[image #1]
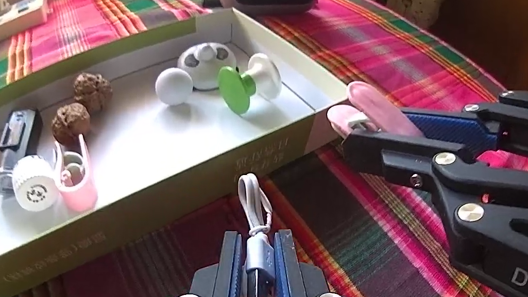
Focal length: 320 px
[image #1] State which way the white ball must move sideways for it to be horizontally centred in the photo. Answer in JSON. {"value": "right"}
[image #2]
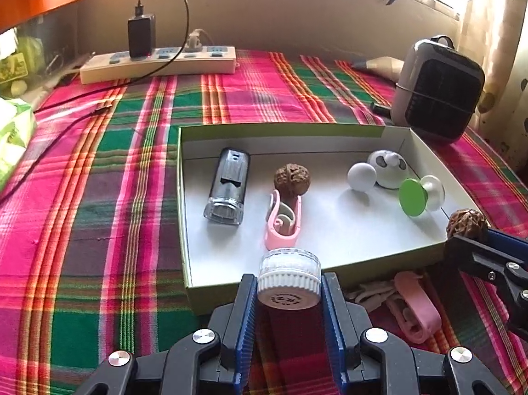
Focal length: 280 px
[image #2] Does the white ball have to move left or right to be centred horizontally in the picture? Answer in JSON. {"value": "left"}
